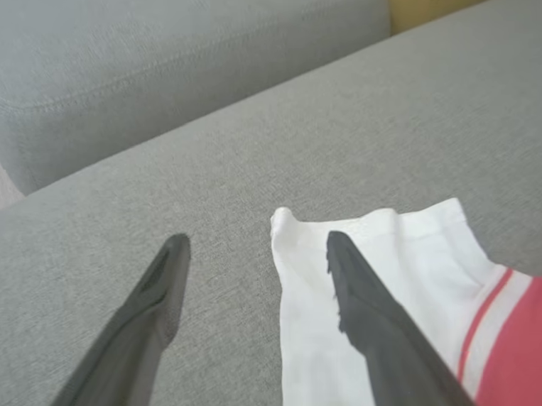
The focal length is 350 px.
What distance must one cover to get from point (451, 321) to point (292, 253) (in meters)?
0.089

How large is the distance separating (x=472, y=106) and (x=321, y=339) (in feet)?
0.747

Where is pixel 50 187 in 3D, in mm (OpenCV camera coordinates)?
(-178, -13, 271)

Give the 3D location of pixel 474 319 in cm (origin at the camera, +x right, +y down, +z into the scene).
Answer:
(10.5, 6.0, 18.0)

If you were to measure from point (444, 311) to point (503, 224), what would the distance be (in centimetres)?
7.8

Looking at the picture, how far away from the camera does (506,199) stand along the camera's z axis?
0.230 m

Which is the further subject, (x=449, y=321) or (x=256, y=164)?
(x=256, y=164)

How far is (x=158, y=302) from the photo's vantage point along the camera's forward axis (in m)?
0.079

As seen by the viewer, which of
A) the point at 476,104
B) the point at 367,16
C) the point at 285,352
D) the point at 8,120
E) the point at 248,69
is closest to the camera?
the point at 285,352

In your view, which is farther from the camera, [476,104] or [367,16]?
[367,16]

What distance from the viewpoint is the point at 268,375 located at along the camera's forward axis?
171 mm

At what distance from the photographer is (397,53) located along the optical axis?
1.097ft

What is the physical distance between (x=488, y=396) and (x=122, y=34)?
43.7 cm

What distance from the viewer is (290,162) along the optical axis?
0.249m

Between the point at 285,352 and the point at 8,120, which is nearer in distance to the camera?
the point at 285,352

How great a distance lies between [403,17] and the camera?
0.554 meters

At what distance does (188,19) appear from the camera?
1.297 feet

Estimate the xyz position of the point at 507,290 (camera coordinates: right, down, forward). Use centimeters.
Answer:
(12.4, 4.6, 18.2)

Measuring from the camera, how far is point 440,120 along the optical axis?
0.273 metres

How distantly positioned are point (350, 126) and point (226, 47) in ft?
0.692

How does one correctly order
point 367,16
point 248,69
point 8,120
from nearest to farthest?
point 8,120, point 248,69, point 367,16

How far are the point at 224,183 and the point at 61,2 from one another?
1.118 feet

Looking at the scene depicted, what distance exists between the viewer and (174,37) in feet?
1.263
